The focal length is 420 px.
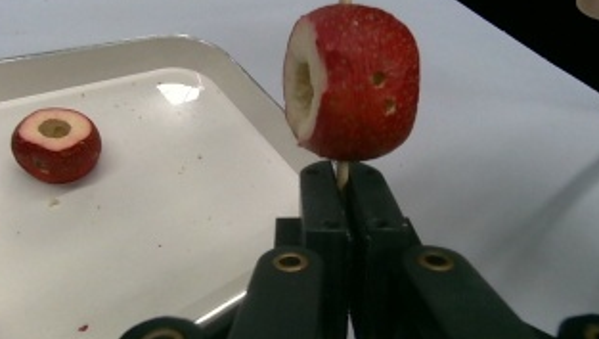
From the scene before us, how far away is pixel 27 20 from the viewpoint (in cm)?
23.6

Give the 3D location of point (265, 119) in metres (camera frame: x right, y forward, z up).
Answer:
(-0.018, 0.219, 0.026)

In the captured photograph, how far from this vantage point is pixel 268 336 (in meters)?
0.055

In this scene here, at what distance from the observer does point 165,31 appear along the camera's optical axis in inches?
10.47

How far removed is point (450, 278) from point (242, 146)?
0.517 ft

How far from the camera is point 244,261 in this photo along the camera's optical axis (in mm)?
169

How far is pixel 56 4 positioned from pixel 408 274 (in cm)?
27.8

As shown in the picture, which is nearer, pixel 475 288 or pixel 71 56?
pixel 475 288

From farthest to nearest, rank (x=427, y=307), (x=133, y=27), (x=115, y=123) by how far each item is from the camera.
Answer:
(x=133, y=27) → (x=115, y=123) → (x=427, y=307)

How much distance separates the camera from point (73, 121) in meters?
0.167

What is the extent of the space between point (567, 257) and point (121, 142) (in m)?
0.239

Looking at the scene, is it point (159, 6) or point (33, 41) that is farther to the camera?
point (159, 6)

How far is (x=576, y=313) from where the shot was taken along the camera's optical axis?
20.2 cm

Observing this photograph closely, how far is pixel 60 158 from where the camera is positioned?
0.514ft

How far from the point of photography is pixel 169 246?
163 mm

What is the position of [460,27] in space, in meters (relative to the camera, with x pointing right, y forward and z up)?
(0.157, 0.407, 0.138)

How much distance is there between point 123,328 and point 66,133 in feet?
0.266

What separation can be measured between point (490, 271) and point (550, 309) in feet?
0.103

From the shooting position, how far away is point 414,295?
0.065 m

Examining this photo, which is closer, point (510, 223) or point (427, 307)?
point (427, 307)

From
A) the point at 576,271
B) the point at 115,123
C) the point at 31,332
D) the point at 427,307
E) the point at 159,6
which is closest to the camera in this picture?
the point at 427,307

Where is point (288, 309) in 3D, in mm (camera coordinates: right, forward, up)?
(-2, 60, -20)

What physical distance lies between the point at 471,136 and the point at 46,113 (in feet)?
0.810
